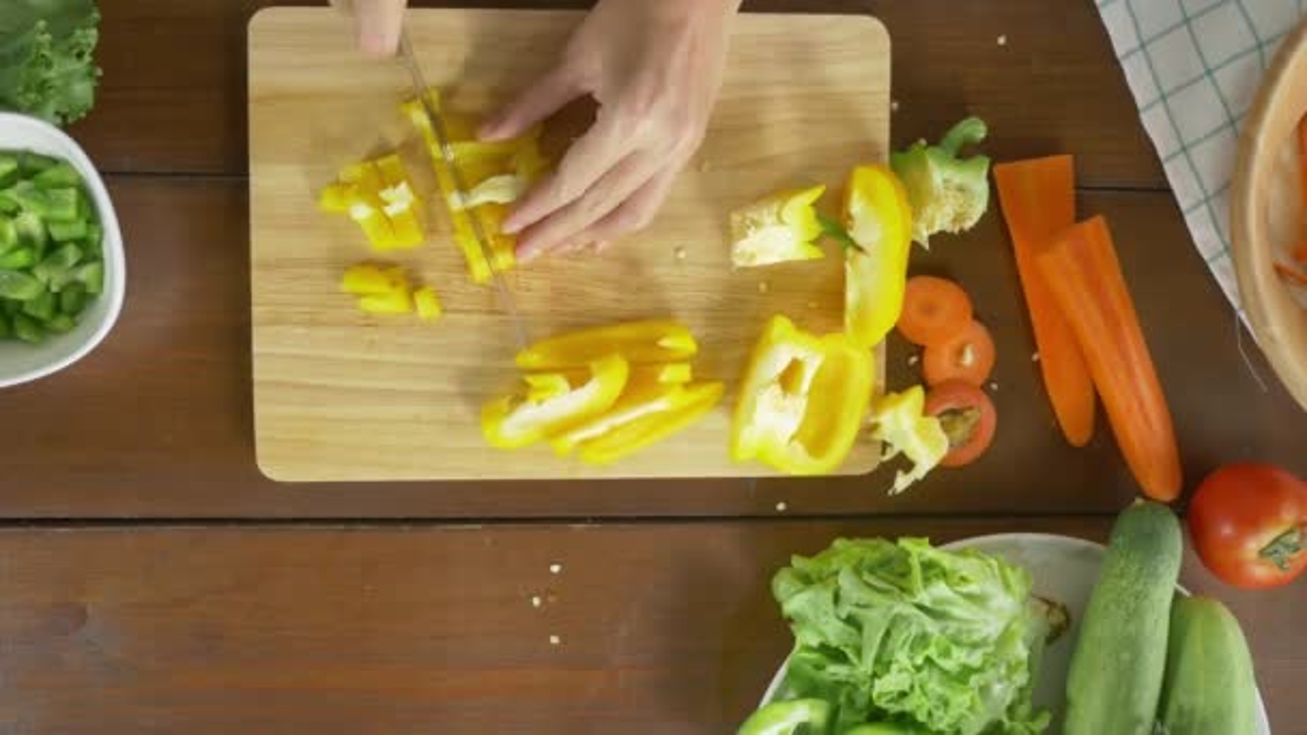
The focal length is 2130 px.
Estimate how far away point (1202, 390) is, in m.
1.254
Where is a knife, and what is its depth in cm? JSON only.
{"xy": [461, 192], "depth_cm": 117.0}
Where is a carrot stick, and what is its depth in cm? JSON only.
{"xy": [1030, 233], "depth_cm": 122.8}
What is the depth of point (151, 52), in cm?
118.2
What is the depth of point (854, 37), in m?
1.199
